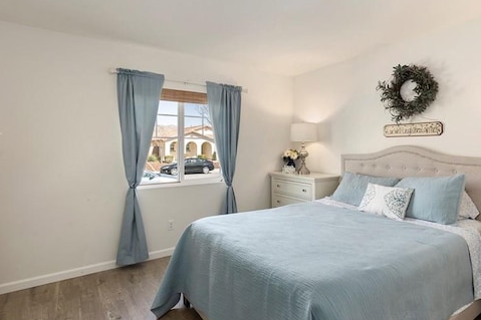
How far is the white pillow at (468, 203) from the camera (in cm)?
245.7
